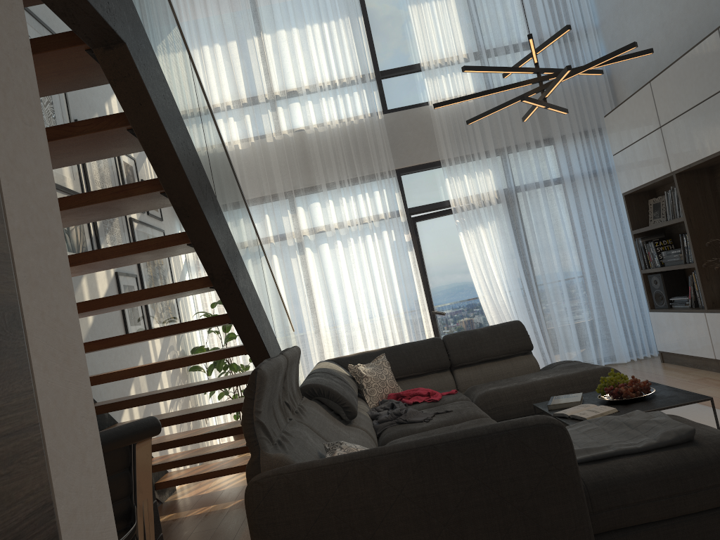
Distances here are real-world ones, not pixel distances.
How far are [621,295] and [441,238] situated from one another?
1980mm

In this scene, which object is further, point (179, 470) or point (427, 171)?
point (427, 171)

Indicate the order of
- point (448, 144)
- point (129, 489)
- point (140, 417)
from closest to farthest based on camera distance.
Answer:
1. point (129, 489)
2. point (140, 417)
3. point (448, 144)

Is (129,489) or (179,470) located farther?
(179,470)

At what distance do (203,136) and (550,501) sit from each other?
2129 mm

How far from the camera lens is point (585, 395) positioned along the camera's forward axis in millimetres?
3664

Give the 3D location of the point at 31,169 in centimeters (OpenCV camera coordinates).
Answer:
(-40, -12, 76)

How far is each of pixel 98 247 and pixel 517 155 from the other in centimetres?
420

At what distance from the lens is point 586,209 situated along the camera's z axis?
646cm

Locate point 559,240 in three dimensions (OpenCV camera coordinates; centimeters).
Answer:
(208, -31, 652)

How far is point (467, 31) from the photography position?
6.57 m

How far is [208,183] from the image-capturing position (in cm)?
259

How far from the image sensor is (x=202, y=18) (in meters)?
6.68

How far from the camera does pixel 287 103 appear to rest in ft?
21.6

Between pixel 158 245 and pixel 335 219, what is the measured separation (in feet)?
13.5

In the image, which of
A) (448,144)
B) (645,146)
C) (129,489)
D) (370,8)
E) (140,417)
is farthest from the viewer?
(370,8)

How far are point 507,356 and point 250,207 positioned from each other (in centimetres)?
320

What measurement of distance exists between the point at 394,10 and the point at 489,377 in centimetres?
436

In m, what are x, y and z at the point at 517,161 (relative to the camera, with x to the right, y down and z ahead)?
(1.64, -1.13, 6.49)

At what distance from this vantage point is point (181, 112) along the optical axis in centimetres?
255

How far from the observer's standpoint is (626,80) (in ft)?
20.7

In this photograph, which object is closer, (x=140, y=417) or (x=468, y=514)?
(x=468, y=514)

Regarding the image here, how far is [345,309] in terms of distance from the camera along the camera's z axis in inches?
253
